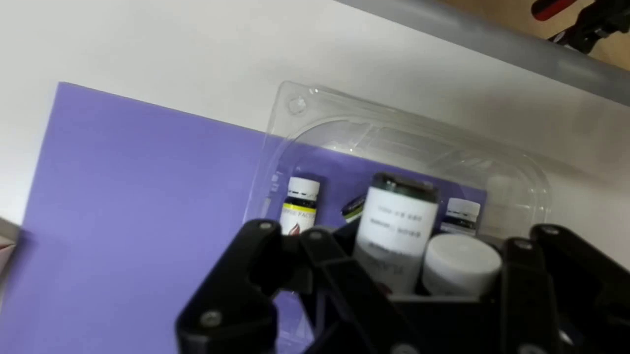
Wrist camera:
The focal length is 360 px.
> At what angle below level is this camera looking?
85 degrees
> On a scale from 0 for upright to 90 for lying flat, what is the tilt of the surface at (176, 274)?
90 degrees
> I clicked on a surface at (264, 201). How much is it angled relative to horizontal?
0 degrees
